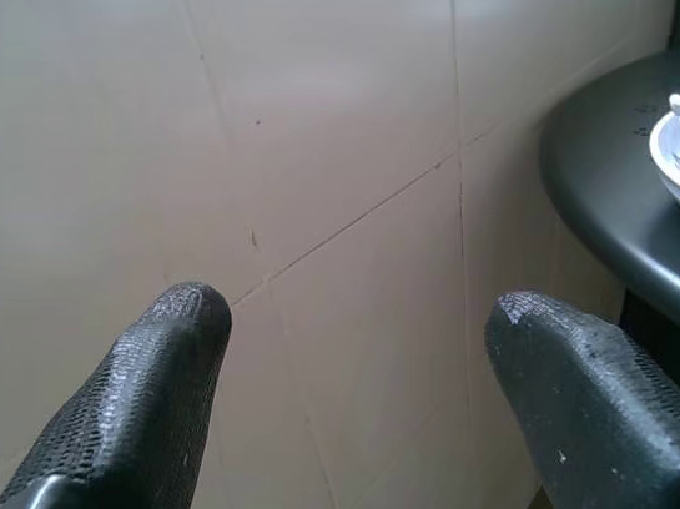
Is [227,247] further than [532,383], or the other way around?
[227,247]

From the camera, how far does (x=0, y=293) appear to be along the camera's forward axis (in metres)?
0.189

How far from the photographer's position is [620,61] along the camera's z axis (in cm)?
59.0

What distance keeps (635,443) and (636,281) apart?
0.251 metres

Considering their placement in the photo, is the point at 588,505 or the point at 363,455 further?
the point at 363,455

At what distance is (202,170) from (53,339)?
0.098 metres

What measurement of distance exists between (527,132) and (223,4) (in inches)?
13.25

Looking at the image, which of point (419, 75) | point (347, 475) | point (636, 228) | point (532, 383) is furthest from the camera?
point (347, 475)

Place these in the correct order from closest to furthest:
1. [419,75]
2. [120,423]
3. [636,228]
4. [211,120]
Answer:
[120,423], [211,120], [636,228], [419,75]

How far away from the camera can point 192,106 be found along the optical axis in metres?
0.223

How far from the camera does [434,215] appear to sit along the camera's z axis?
1.329ft

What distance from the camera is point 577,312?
83 mm

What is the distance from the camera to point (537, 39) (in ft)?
1.430

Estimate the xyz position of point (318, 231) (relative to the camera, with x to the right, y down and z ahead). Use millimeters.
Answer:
(-13, -14, 312)

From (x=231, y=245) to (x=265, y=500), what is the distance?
0.658 ft

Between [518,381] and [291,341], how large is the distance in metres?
0.244

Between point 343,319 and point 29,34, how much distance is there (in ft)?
0.818

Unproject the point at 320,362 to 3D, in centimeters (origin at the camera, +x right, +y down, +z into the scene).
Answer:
(-1.4, 7.5, 35.3)

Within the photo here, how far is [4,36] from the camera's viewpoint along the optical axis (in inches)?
6.52

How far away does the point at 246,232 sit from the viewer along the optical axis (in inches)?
10.60

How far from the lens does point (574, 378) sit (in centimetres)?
7.2

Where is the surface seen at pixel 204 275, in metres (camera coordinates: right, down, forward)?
(-0.069, 0.011, 0.257)

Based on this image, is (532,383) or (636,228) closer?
(532,383)
